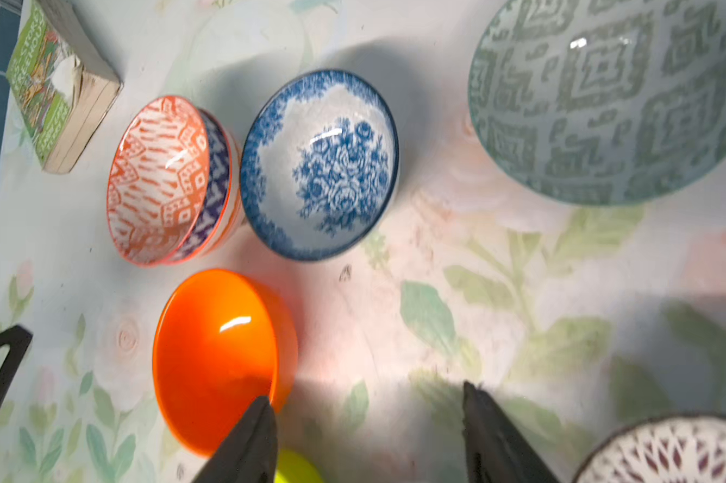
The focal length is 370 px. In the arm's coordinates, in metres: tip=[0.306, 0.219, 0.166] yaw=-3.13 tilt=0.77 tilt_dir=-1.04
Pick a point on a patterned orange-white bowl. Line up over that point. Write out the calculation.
Patterned orange-white bowl: at (162, 158)
Spot straight below the gripper: (471, 328)
Error right in the image ≈ -0.237 m
Error up in the image ≈ 0.119 m
Image right, in the arm's axes = (cos(yaw), sin(yaw)) = (cos(-3.13), sin(-3.13)) = (-1.000, -0.012)
Image up, in the arm's axes = (-sin(yaw), cos(yaw)) = (0.012, -1.000)
Move = error right × image right + error up × image up = -0.237 × (-1.000, -0.012) + 0.119 × (0.012, -1.000) = (0.238, -0.116) m
Target = tip + move = (0.306, 0.219) + (0.238, -0.116) = (0.544, 0.103) m
Distance to move = √(0.238² + (-0.116)²) = 0.265 m
Lined up before the move (within 0.02 m)? 0.265 ≥ 0.02, so no
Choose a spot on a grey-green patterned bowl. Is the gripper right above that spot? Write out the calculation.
Grey-green patterned bowl: at (618, 77)
Spot straight below the gripper: (471, 328)
Error right in the image ≈ 0.091 m
Error up in the image ≈ 0.137 m
Image right, in the arm's axes = (cos(yaw), sin(yaw)) = (cos(-3.13), sin(-3.13)) = (-1.000, -0.012)
Image up, in the arm's axes = (-sin(yaw), cos(yaw)) = (0.012, -1.000)
Move = error right × image right + error up × image up = 0.091 × (-1.000, -0.012) + 0.137 × (0.012, -1.000) = (-0.089, -0.138) m
Target = tip + move = (0.306, 0.219) + (-0.089, -0.138) = (0.217, 0.081) m
Distance to move = √((-0.089)² + (-0.138)²) = 0.164 m
Lined up (within 0.02 m)? 0.164 ≥ 0.02, so no
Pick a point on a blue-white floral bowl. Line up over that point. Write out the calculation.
Blue-white floral bowl: at (321, 147)
Spot straight below the gripper: (471, 328)
Error right in the image ≈ -0.103 m
Error up in the image ≈ 0.120 m
Image right, in the arm's axes = (cos(yaw), sin(yaw)) = (cos(-3.13), sin(-3.13)) = (-1.000, -0.012)
Image up, in the arm's axes = (-sin(yaw), cos(yaw)) = (0.012, -1.000)
Move = error right × image right + error up × image up = -0.103 × (-1.000, -0.012) + 0.120 × (0.012, -1.000) = (0.104, -0.119) m
Target = tip + move = (0.306, 0.219) + (0.104, -0.119) = (0.410, 0.100) m
Distance to move = √(0.104² + (-0.119)²) = 0.158 m
Lined up before the move (within 0.02 m)? 0.158 ≥ 0.02, so no
